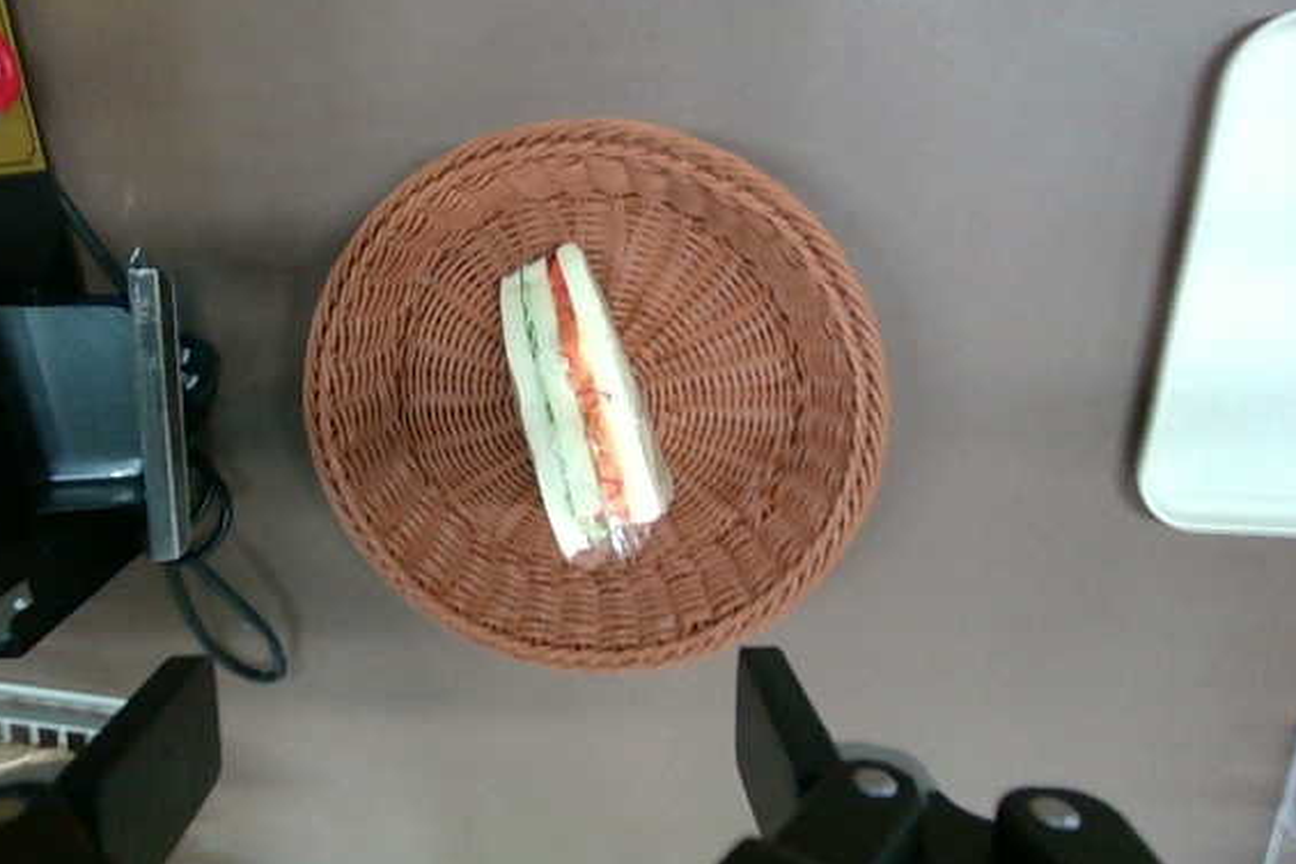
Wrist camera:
From this photo, how wide is the basket in mm?
291 mm
Farther one, the basket or the sandwich?
The basket
